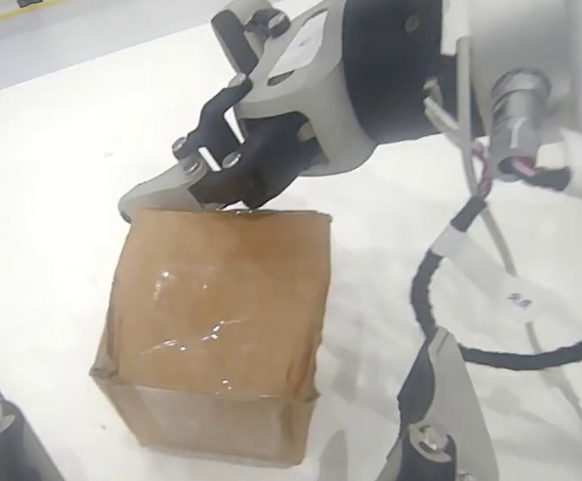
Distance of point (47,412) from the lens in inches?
6.9 in
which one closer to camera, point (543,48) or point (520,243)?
point (543,48)
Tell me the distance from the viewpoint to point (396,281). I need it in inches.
9.9 in
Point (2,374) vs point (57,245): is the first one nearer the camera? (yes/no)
yes
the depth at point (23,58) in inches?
77.6 in
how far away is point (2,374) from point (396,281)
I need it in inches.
9.1 in
